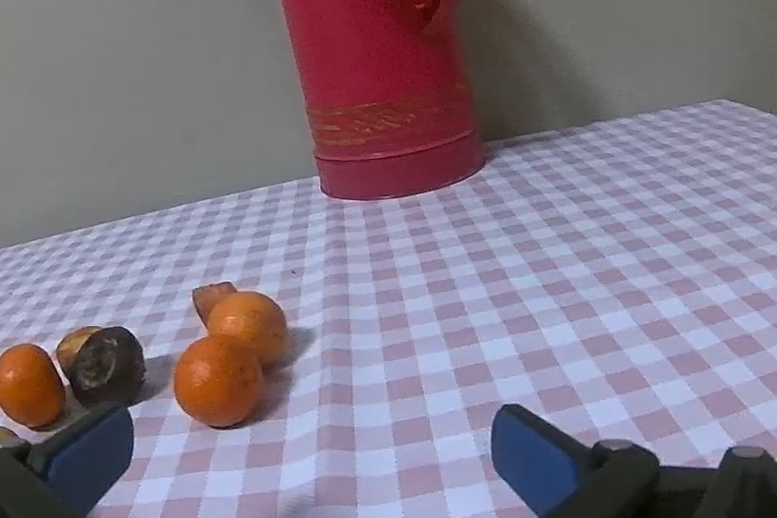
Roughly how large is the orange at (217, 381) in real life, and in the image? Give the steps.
Actual size ≈ 3.7 cm
Edges: (186, 350), (251, 415)
Size in the image = √((251 - 186)² + (415 - 350)²) = 92 px
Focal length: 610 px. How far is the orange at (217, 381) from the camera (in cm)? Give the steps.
Distance from the camera = focal length × actual size / size in the image = 610 × 3.7 / 92 = 24.5 cm
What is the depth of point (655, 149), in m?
0.446
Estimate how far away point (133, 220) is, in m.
0.592
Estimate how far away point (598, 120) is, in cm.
58.0
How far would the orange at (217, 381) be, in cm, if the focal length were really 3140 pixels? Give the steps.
Distance from the camera = focal length × actual size / size in the image = 3140 × 3.7 / 92 = 126.3 cm
